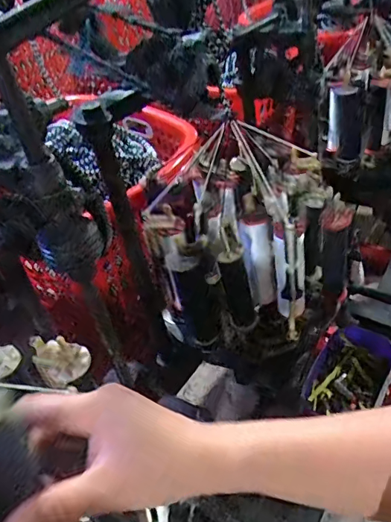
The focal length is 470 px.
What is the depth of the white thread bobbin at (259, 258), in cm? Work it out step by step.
Endpoints: (254, 222), (260, 307)
True span ≈ 12.3 cm
Apparent span = √((260 - 254)² + (307 - 222)²) = 85 px
Distance = focal length × true span / apparent span = 470 × 12.3 / 85 = 68.0 cm
